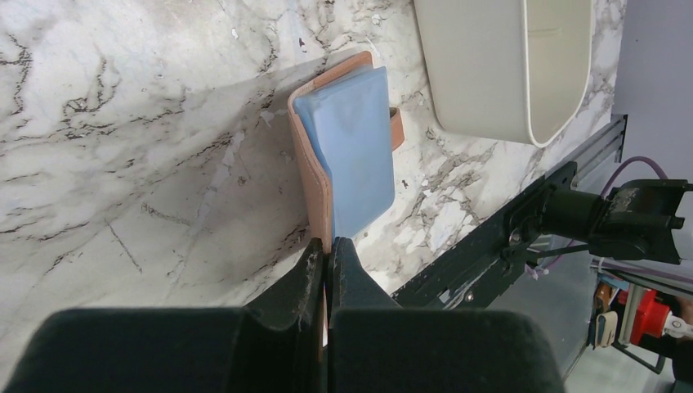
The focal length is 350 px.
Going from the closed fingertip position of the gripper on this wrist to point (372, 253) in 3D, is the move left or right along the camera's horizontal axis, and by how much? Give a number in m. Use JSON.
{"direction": "right", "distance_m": 0.025}

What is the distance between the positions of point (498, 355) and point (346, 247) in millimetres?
99

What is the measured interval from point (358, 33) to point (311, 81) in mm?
50

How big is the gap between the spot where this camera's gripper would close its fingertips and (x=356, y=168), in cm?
6.9

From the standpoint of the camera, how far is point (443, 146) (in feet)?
1.01

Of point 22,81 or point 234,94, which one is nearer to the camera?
point 22,81

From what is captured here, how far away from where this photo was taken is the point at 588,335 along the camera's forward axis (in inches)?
33.49

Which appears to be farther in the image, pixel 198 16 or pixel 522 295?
pixel 522 295

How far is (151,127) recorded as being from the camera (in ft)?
0.53

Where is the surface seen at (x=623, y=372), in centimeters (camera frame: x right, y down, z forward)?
(173.9, 109.1, 222.2)

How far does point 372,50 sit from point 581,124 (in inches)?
16.95

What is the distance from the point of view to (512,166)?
1.324ft

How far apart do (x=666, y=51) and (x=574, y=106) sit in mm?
430

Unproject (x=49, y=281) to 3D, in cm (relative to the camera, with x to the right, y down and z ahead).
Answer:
(-12.8, 3.4, 14.9)

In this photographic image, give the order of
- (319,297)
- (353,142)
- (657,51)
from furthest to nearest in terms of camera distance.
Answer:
(657,51), (353,142), (319,297)

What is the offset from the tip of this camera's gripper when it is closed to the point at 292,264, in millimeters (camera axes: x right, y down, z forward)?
(-31, 22, 82)

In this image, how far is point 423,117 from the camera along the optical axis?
283 millimetres

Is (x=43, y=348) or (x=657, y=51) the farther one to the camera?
(x=657, y=51)

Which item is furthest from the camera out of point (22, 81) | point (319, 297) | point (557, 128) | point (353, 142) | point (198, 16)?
point (557, 128)

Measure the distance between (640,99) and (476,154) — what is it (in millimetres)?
464

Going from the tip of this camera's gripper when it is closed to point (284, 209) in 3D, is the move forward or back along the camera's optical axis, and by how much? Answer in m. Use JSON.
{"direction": "forward", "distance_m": 0.069}

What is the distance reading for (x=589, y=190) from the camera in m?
0.60

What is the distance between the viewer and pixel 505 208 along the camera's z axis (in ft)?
1.36

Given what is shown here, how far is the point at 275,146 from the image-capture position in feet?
0.67

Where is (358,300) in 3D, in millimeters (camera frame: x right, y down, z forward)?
(2, 23, 82)

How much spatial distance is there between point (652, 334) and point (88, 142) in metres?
1.62

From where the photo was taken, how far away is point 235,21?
0.573 ft
